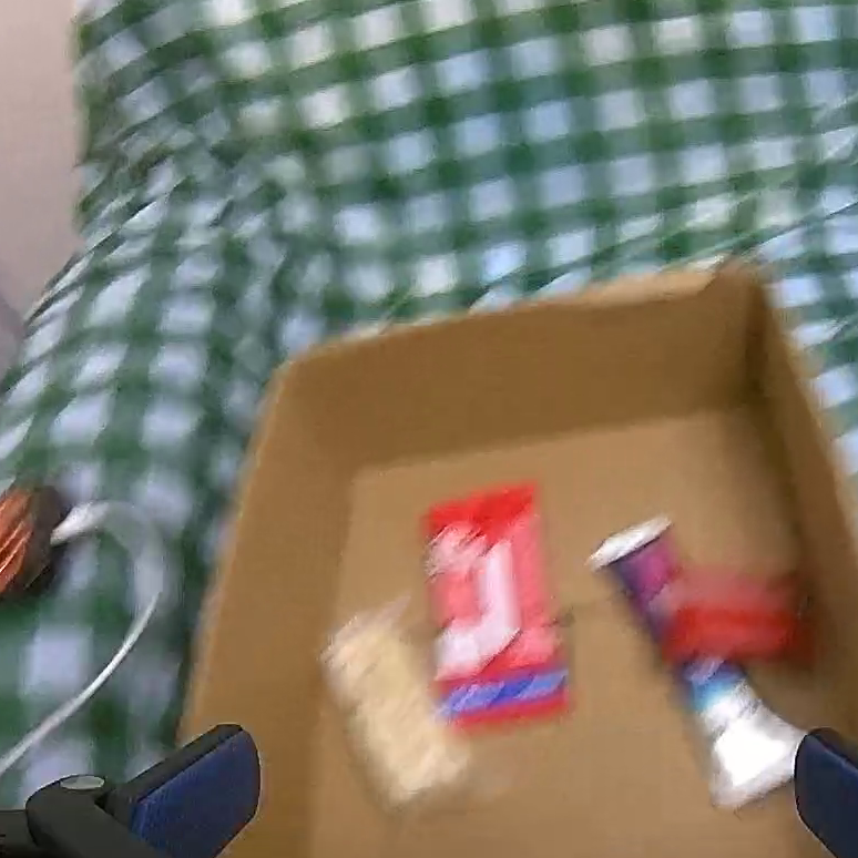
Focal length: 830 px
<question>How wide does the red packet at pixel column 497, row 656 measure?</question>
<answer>~61mm</answer>
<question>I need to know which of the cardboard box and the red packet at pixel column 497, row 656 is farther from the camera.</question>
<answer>The cardboard box</answer>
